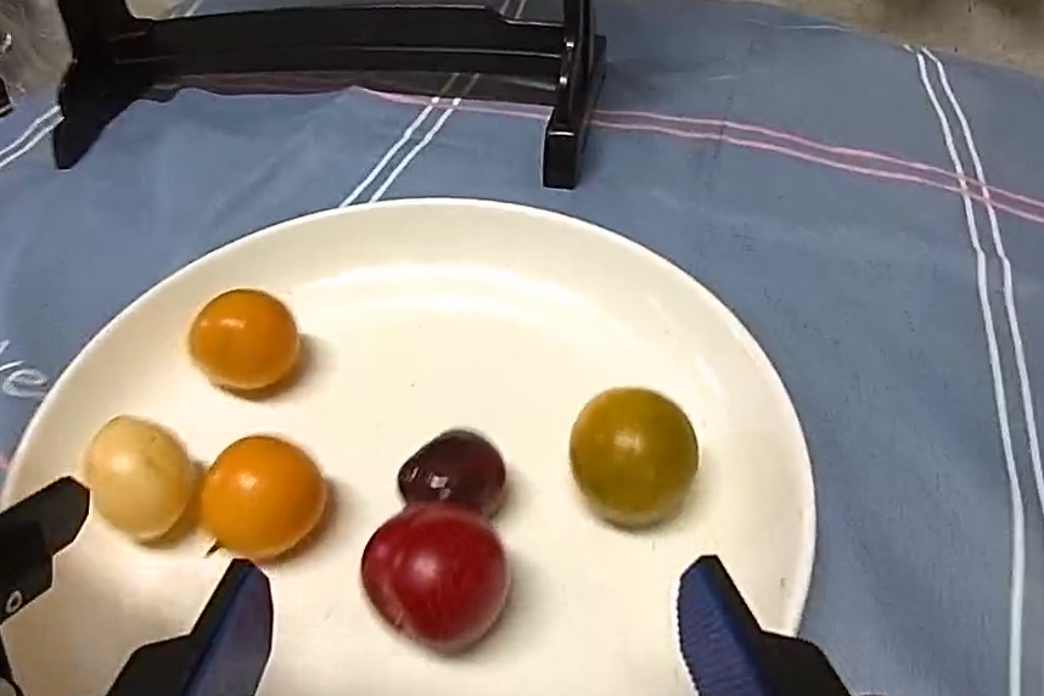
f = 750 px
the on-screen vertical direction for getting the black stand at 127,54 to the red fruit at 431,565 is down
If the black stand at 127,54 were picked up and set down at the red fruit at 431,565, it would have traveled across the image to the right.
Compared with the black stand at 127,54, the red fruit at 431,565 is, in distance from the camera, closer.
